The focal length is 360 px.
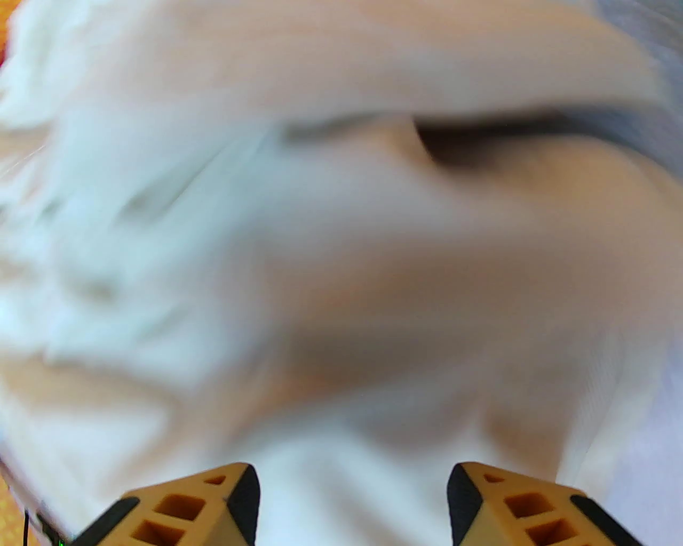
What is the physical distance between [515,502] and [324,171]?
10.9 cm

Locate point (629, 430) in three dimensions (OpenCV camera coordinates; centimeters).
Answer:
(10.8, 5.2, 9.2)

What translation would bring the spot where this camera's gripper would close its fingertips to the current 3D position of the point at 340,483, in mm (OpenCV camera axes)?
(-4, 22, 30)

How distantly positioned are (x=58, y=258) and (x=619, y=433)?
28.0 cm

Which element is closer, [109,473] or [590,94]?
[590,94]

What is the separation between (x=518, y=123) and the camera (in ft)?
0.311

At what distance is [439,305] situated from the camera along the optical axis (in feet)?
0.348

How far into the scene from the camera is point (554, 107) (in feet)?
0.294

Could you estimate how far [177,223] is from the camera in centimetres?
12.6

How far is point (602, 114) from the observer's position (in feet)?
0.278

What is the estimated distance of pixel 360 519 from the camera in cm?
11.9

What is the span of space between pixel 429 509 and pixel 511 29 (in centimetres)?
17.8

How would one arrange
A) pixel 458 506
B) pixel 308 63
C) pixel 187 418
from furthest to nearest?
pixel 187 418, pixel 308 63, pixel 458 506

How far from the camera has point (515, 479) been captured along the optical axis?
7.3cm

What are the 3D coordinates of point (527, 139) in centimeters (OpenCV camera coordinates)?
(5.8, -4.9, 9.5)

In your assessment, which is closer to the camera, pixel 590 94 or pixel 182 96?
pixel 590 94

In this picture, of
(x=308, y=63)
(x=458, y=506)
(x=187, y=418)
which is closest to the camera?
(x=458, y=506)

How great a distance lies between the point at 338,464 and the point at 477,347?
0.210 feet

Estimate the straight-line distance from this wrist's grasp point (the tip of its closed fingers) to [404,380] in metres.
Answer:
0.034

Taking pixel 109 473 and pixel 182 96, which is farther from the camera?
pixel 109 473

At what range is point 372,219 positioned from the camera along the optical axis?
10.8 centimetres

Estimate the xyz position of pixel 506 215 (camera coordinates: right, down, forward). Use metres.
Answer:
(0.049, -0.023, 0.098)

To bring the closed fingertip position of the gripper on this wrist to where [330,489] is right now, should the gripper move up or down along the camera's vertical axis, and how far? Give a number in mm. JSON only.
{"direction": "down", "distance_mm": 26}

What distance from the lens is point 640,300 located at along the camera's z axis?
0.088m

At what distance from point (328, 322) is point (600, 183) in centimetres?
10.2

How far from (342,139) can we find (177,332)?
95 mm

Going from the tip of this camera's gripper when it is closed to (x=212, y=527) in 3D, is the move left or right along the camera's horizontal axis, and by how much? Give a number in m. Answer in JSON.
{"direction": "left", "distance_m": 0.029}
